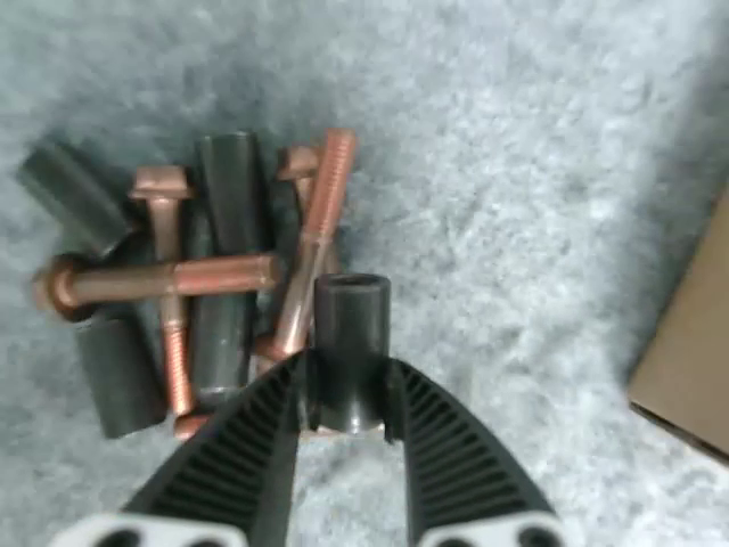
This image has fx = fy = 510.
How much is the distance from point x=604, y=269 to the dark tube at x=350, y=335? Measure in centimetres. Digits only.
8.7
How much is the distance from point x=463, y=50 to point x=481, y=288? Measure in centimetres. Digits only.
7.2
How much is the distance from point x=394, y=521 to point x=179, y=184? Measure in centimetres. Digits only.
12.1
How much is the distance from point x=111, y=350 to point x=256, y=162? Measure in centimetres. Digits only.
6.7
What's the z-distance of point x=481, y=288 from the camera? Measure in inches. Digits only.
6.3
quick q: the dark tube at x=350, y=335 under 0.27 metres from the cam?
yes
